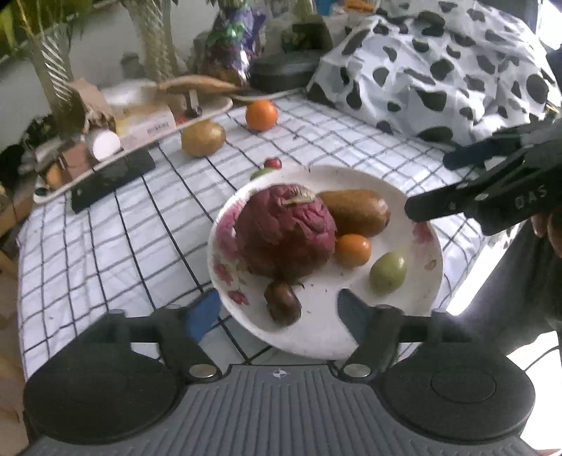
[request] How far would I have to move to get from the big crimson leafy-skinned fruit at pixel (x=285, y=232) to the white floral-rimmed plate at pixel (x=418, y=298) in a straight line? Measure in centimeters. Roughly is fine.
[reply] 12 cm
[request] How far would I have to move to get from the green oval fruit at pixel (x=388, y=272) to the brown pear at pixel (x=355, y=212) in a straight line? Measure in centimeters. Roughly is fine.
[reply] 6 cm
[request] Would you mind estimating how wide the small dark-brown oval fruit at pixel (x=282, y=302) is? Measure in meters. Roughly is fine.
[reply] 0.02 m
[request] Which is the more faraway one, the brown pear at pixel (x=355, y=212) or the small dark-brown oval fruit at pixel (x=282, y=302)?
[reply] The brown pear
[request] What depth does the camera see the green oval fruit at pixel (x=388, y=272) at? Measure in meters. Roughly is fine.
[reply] 0.19 m
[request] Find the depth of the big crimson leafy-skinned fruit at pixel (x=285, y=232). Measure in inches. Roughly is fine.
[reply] 7 in
